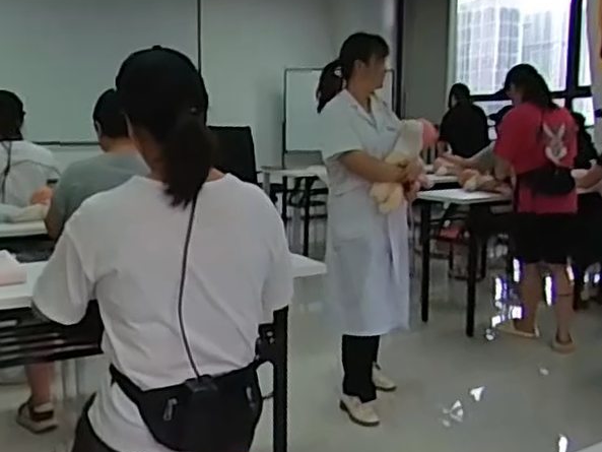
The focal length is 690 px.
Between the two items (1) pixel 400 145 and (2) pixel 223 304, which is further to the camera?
(1) pixel 400 145

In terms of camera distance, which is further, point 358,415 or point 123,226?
point 358,415

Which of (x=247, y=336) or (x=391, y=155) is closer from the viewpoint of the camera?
(x=247, y=336)

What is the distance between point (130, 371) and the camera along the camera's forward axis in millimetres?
1263

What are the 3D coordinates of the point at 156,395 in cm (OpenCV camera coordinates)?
(-26.1, 30.7, 125.5)

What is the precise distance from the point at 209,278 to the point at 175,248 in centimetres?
8.6

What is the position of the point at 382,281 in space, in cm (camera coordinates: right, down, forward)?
(29.8, 20.5, 254.9)

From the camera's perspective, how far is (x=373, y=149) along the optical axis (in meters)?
2.53

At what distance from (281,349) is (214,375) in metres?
0.55

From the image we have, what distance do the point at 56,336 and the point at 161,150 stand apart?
4.026ft

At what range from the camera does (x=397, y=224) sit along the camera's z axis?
2540 millimetres

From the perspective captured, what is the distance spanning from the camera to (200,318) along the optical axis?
1.25 metres

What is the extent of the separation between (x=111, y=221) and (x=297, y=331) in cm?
145.9

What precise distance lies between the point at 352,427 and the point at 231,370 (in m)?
1.38

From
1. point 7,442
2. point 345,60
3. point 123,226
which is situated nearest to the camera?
point 123,226

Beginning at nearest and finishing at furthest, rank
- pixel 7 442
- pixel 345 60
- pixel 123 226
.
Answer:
pixel 123 226 < pixel 7 442 < pixel 345 60

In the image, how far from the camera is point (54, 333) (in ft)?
7.37

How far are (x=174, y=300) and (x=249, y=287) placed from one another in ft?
0.55

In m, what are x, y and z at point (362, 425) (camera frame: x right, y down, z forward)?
(0.228, 0.733, 2.559)

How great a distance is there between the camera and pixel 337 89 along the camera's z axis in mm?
2593

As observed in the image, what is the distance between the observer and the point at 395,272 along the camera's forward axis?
2532 millimetres

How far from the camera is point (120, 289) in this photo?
1.25 meters

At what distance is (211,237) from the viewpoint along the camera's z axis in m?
1.26
